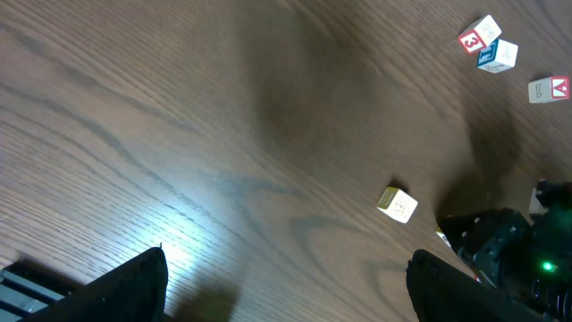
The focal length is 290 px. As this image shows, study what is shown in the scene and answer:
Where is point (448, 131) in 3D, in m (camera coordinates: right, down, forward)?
(0.214, -0.041, 0.386)

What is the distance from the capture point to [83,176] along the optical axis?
305 millimetres

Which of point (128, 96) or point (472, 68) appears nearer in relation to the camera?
point (128, 96)

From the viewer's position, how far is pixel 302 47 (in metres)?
0.349

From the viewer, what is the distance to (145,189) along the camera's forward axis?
31.6 cm

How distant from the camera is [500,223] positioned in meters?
0.284

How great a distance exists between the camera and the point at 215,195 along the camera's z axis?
1.083ft

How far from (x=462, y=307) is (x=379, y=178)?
1.017 feet

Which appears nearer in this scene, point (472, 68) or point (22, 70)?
point (22, 70)

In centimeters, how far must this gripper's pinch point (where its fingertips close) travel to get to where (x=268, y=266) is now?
26.3

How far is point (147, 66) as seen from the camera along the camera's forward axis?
12.46 inches

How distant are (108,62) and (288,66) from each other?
0.646ft

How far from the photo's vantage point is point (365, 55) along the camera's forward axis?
1.195 ft

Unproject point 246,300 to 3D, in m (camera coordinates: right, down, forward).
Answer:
(-0.049, 0.162, 0.337)

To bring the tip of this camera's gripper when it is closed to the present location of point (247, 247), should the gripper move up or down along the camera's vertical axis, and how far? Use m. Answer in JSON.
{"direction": "down", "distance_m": 0.065}

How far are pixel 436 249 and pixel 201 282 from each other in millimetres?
301

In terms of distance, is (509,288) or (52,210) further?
(52,210)

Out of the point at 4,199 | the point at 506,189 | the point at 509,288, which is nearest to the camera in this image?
the point at 509,288

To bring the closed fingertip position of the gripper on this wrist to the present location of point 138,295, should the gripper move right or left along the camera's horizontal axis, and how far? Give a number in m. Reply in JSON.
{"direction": "left", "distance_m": 0.040}

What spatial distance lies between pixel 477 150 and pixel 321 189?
22.8 centimetres

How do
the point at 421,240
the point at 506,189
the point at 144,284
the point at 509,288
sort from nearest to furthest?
the point at 144,284, the point at 509,288, the point at 421,240, the point at 506,189

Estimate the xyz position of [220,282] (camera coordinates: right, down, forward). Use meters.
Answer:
(-0.078, 0.138, 0.331)

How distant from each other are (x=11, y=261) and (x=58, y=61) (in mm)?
211

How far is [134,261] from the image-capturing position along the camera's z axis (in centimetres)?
8.0

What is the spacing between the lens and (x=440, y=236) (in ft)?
1.256

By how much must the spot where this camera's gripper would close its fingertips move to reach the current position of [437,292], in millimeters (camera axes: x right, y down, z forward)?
(41, 1, -18)

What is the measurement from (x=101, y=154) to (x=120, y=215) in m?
0.068
